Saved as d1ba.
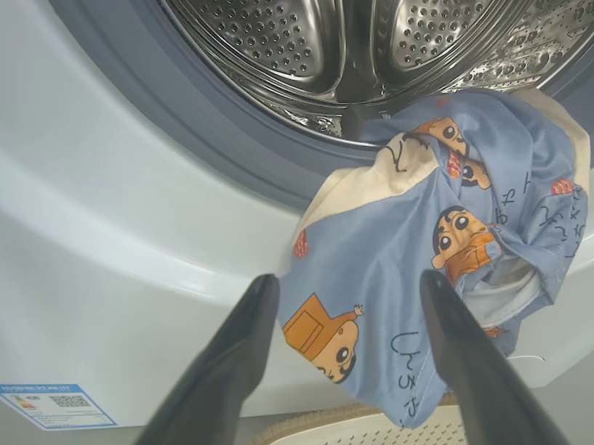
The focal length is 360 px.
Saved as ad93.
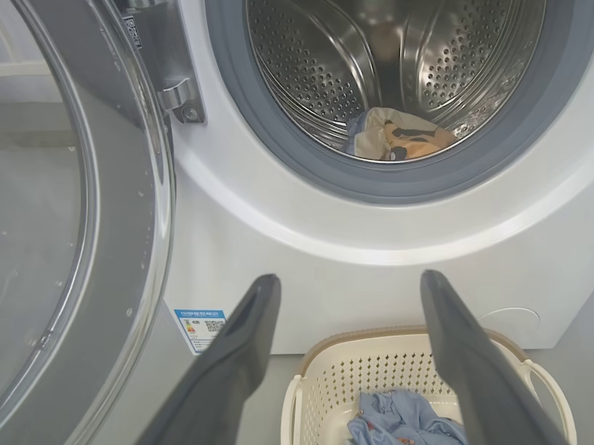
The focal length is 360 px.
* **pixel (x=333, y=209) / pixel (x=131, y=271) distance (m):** 0.23
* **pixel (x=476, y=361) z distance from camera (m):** 0.07
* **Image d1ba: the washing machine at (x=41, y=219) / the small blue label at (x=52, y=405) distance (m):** 0.21
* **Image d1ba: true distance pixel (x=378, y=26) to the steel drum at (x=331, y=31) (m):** 0.06
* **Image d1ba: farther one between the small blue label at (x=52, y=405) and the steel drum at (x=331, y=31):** steel drum
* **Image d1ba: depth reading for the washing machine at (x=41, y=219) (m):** 0.19
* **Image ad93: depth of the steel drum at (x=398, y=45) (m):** 0.58
